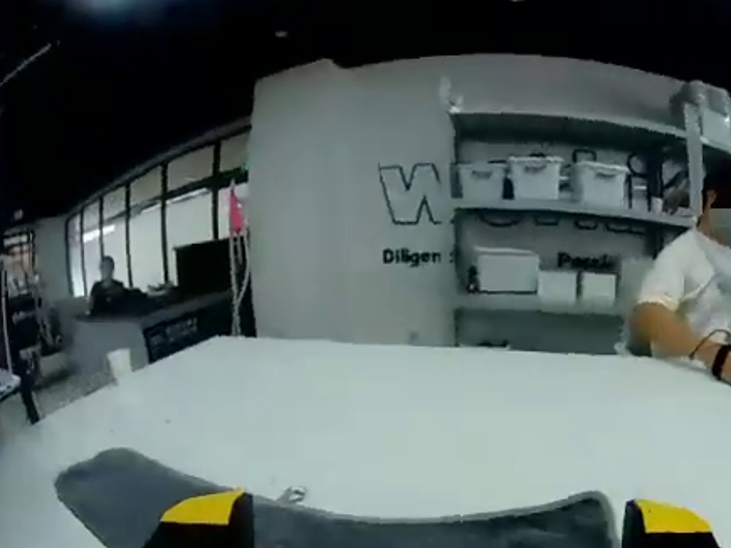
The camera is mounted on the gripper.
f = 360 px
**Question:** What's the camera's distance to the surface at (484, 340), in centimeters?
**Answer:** 241.0

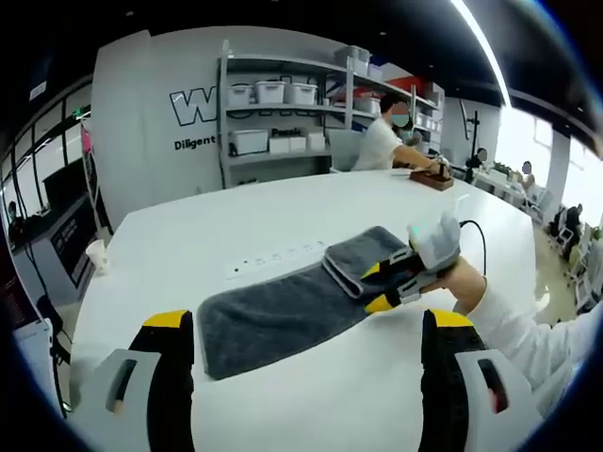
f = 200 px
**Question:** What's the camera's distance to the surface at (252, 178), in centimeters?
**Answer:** 254.2

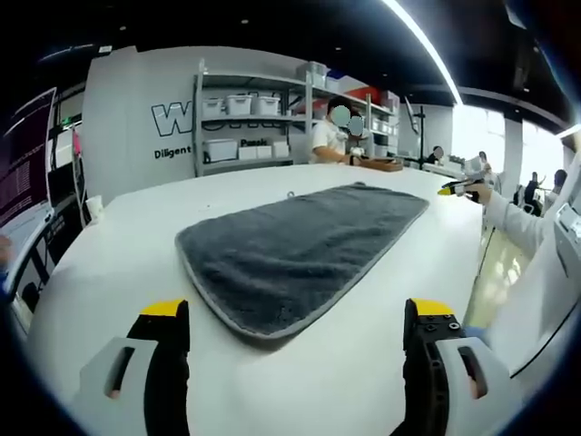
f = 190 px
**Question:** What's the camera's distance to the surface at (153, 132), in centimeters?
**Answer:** 185.0

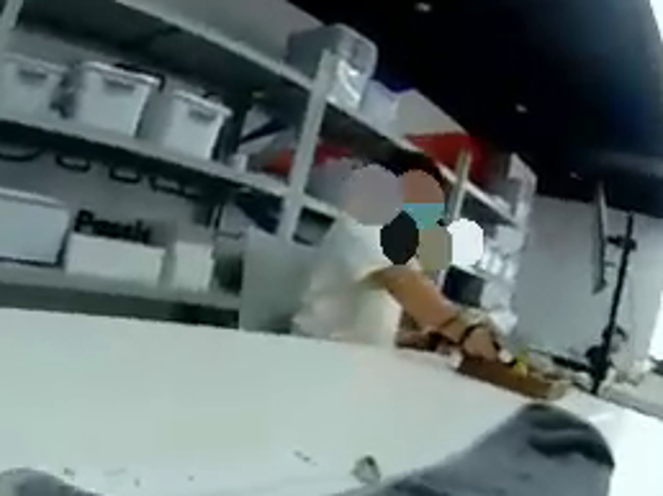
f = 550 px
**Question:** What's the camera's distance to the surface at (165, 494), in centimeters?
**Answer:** 21.8

